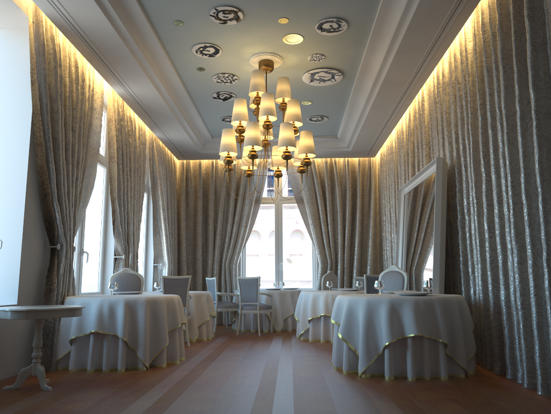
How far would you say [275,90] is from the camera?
8.38 m

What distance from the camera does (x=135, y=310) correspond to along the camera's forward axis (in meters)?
5.63

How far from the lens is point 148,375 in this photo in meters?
5.15

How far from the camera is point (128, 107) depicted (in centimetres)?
870

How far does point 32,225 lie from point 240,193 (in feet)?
21.6

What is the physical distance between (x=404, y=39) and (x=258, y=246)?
13.2 m

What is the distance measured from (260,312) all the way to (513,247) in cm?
542

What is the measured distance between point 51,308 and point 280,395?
2.28 m

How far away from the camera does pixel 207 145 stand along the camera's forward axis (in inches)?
445

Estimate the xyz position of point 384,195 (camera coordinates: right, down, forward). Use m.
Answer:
(2.53, -0.26, 11.08)

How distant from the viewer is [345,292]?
8069 mm

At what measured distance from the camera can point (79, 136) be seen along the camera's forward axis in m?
6.55

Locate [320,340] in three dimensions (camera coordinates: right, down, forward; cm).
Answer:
(76, 223, 800)

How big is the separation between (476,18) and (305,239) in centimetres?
1334

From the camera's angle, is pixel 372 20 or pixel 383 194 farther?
pixel 383 194

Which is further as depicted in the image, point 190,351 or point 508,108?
point 190,351

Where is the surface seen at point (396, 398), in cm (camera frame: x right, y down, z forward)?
(104, 164, 409)

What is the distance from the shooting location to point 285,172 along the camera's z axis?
18978mm

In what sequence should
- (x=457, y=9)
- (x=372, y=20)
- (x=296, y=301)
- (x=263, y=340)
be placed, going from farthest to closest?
(x=296, y=301) > (x=263, y=340) > (x=372, y=20) > (x=457, y=9)

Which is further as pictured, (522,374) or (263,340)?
(263,340)

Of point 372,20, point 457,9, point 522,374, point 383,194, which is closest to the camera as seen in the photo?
point 522,374

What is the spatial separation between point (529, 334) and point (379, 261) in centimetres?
723

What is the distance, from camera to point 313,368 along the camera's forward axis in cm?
555
